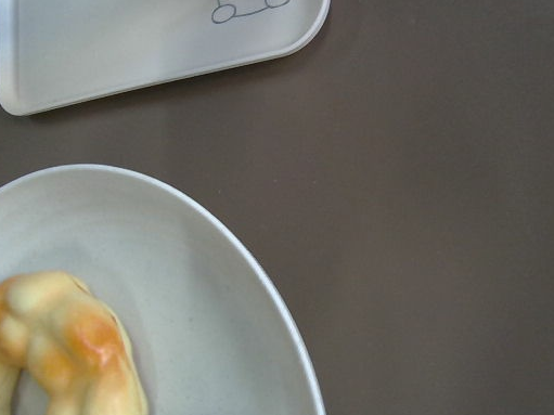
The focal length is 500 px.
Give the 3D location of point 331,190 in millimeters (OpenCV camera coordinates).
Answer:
(32, -10, 297)

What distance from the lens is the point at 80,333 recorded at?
174 mm

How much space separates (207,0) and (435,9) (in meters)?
0.154

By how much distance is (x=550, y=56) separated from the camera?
243 mm

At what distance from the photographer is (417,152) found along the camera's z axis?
273 mm

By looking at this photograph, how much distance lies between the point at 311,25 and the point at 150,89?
0.133 m

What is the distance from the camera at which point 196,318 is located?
0.176m

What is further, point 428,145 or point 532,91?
point 428,145

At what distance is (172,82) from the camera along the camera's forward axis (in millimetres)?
355

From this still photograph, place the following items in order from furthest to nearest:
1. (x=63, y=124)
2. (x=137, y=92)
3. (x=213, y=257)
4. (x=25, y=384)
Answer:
(x=63, y=124), (x=137, y=92), (x=25, y=384), (x=213, y=257)

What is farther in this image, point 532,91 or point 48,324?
point 532,91

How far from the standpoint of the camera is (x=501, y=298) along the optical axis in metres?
0.253

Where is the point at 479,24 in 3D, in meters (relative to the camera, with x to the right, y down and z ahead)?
(0.107, -0.096, 0.259)

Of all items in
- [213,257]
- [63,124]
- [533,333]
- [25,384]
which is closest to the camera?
[213,257]

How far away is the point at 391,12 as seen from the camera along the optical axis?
0.280 m

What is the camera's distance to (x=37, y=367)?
177mm

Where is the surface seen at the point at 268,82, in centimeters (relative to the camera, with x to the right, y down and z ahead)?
(-0.6, -8.0, 31.8)

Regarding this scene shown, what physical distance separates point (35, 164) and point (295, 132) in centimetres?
24.2

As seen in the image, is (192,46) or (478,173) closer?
(478,173)

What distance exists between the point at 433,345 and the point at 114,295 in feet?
0.555

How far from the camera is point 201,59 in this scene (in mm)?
340

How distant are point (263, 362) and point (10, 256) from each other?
108mm

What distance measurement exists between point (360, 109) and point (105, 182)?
0.531 ft
